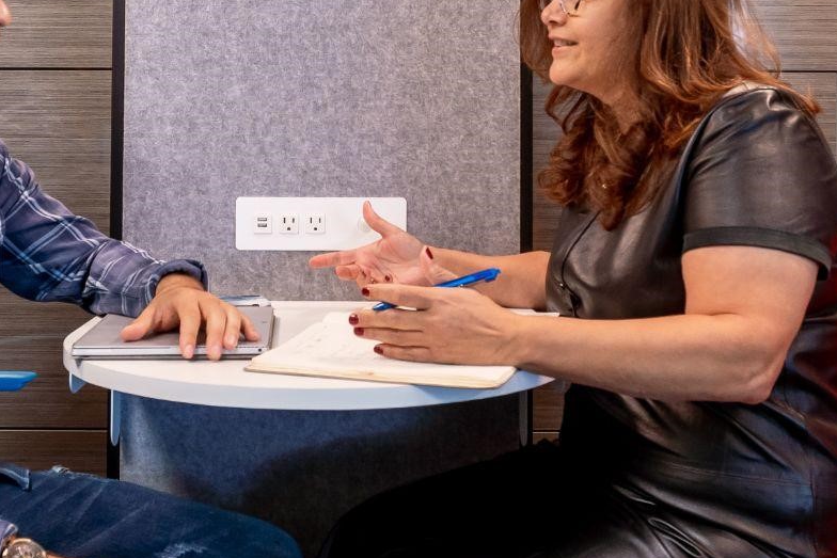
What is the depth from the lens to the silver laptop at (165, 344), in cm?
141.5
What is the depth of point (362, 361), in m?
1.245
